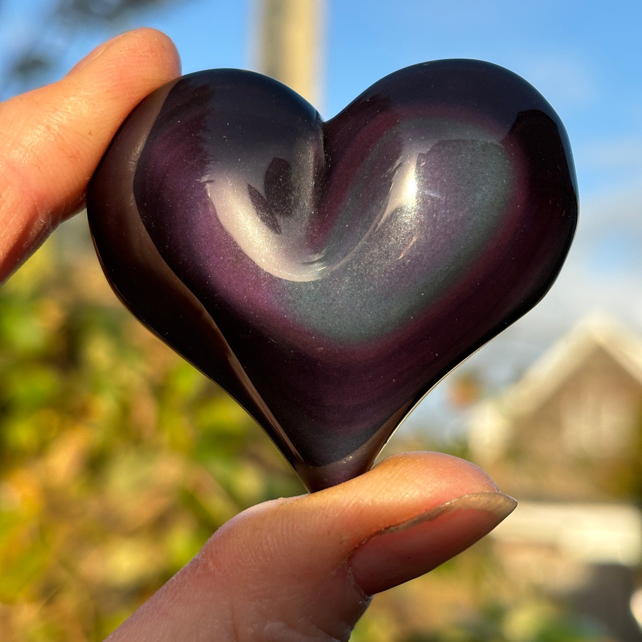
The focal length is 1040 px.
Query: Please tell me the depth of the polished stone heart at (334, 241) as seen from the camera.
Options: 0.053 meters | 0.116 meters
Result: 0.116 meters
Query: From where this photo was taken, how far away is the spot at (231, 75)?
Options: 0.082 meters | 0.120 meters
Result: 0.120 meters
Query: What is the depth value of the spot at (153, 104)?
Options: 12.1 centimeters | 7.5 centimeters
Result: 12.1 centimeters
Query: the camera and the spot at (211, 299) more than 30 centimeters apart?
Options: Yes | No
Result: No
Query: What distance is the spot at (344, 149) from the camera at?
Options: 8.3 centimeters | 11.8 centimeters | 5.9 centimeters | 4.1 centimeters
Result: 11.8 centimeters
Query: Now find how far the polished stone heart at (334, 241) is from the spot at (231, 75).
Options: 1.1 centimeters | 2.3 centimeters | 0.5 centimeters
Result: 2.3 centimeters
